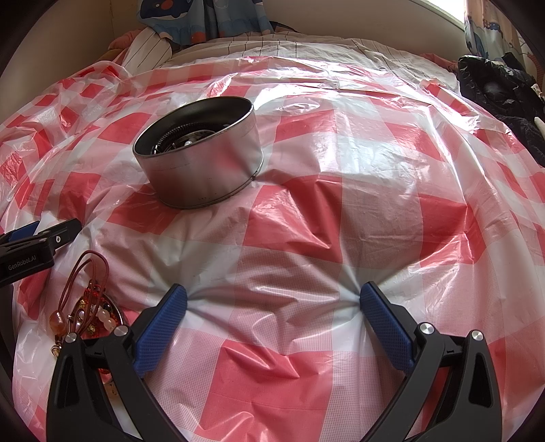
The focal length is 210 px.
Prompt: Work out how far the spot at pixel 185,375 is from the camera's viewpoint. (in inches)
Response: 2.9 in.

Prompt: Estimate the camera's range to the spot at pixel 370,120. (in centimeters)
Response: Looks like 17.9 cm.

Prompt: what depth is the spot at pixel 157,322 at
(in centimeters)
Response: It's roughly 7.3 cm from the lens.

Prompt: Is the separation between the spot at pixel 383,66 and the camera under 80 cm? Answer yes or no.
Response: yes

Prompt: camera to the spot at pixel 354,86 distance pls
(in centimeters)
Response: About 25.4 cm from the camera.

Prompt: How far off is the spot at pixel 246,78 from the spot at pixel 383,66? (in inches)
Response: Somewhere around 18.1 in.

